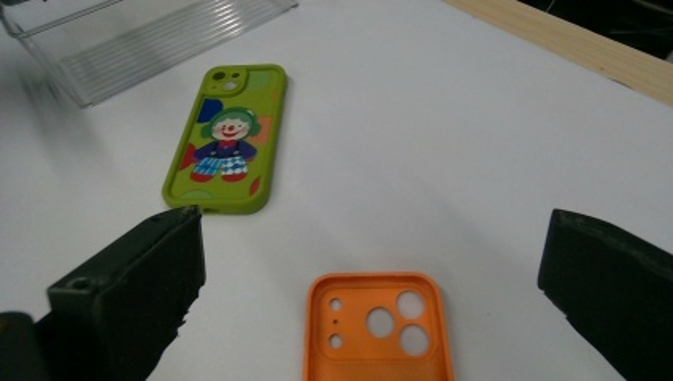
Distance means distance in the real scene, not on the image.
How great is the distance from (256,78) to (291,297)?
7.75 inches

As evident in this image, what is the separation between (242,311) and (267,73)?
20.6cm

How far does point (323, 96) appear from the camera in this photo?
30.6 cm

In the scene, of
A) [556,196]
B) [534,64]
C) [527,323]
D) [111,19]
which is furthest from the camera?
[111,19]

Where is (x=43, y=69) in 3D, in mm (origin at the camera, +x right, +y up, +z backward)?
(-303, 125, -354)

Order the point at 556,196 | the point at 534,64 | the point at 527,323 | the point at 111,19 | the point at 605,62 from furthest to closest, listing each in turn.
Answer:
1. the point at 111,19
2. the point at 605,62
3. the point at 534,64
4. the point at 556,196
5. the point at 527,323

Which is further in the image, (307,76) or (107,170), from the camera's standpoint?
(307,76)

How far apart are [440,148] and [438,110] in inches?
1.65

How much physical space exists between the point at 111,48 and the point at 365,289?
369 millimetres

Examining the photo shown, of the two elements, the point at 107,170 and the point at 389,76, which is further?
the point at 389,76

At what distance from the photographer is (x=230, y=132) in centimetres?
27.2

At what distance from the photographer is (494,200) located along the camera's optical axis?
0.778 ft

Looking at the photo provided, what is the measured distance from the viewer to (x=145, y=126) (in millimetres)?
298

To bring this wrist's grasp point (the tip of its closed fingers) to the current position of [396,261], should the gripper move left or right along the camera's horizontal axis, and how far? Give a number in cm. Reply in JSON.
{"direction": "right", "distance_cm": 2.9}

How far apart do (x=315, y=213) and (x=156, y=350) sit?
17.4cm

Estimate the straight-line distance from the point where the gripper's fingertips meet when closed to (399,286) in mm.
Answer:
110

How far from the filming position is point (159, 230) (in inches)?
2.89

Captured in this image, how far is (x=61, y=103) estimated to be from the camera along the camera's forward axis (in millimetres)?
322

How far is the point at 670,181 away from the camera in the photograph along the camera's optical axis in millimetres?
236

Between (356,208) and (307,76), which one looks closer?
(356,208)

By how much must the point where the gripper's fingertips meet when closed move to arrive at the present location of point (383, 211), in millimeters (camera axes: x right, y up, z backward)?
(23, -8, -125)

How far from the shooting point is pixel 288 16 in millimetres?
381

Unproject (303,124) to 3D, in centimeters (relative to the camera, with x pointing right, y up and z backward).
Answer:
(-2.7, 5.5, -28.8)

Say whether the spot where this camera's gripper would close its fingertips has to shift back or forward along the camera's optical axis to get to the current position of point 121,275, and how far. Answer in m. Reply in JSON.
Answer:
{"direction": "back", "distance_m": 0.053}

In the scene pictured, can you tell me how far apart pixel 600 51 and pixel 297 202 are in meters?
0.352

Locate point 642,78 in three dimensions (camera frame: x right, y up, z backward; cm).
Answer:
(29.2, 10.7, -32.7)

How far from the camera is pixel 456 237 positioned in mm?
224
